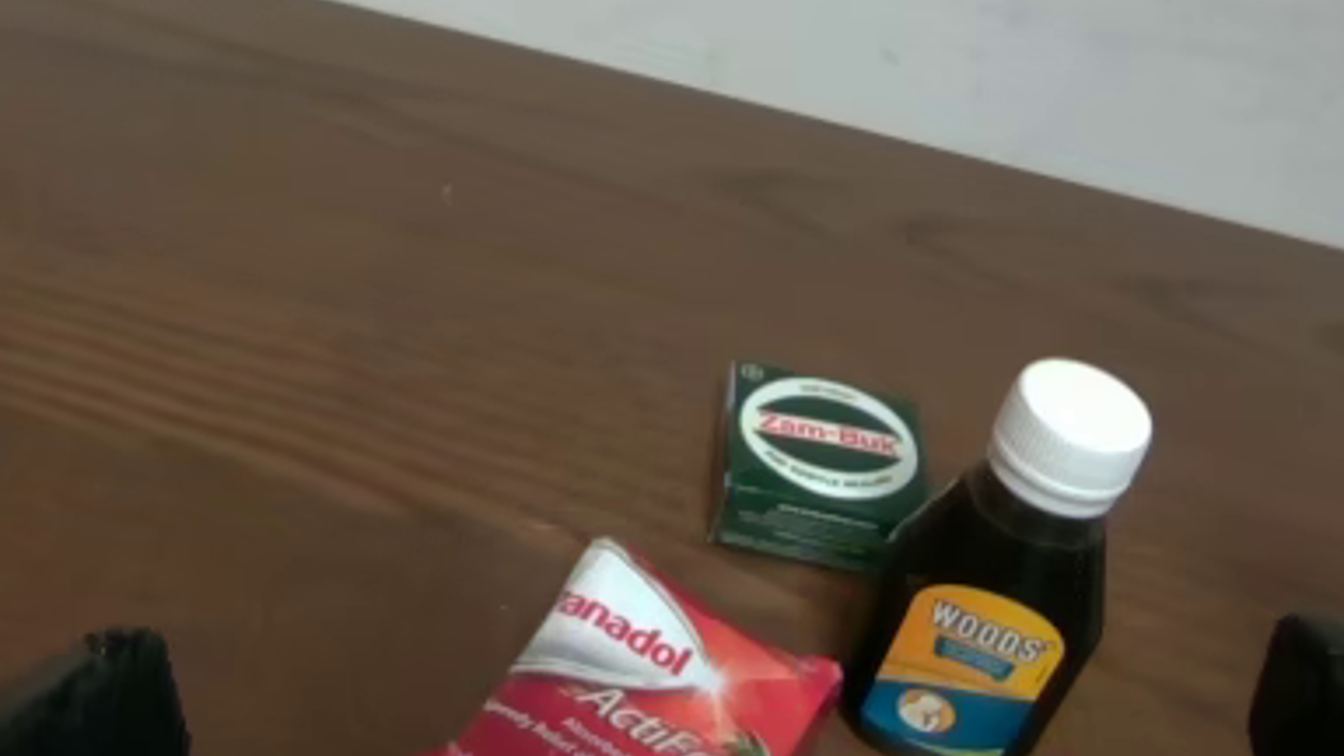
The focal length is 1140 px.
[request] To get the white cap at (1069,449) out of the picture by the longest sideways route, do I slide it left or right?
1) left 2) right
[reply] 1
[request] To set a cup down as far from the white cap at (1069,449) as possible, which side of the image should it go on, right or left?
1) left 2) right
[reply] 1
